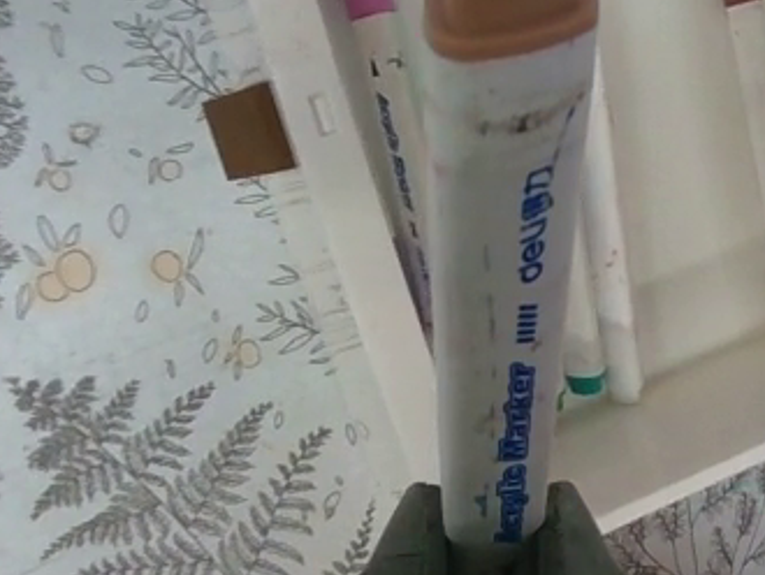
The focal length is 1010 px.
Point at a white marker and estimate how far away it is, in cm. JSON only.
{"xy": [513, 5], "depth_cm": 7.1}
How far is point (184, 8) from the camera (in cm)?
26.9
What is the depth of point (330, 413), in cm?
30.8
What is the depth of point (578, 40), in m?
0.073
